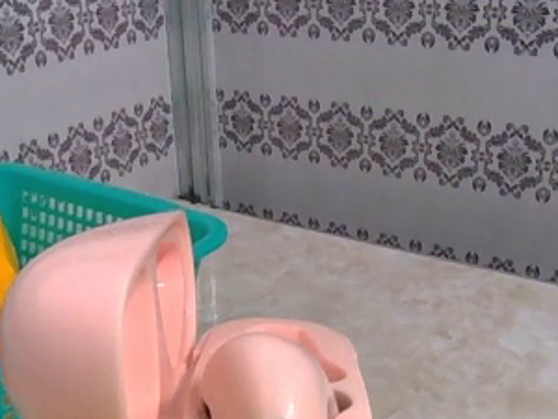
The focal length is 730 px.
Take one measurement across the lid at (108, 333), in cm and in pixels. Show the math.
Real span ~ 2.0 cm
Edges: (3, 305), (188, 356)
Apparent span = sqrt((188 - 3)**2 + (356 - 305)**2) = 192 px
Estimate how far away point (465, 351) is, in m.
0.521
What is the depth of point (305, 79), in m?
0.761
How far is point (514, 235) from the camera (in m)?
0.697
